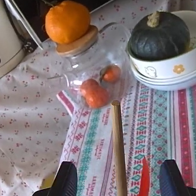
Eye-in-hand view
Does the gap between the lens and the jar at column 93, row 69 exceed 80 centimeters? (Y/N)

N

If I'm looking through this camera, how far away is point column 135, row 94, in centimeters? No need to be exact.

47 centimeters

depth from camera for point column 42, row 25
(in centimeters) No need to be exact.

53 centimeters

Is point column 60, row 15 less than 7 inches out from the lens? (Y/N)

N

